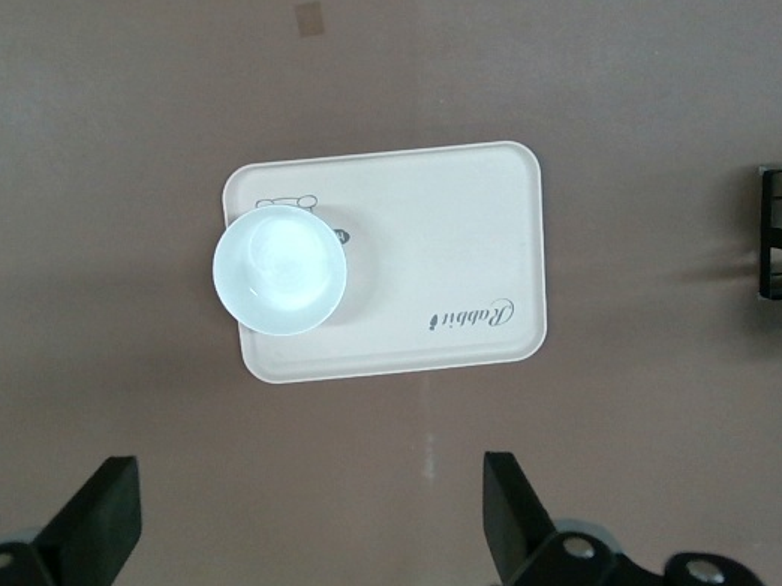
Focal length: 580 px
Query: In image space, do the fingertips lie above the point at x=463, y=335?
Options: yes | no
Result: no
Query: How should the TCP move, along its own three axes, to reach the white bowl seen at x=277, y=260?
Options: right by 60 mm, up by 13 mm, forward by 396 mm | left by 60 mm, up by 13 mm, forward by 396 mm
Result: left by 60 mm, up by 13 mm, forward by 396 mm
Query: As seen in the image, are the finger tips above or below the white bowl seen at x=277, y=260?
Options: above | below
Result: below
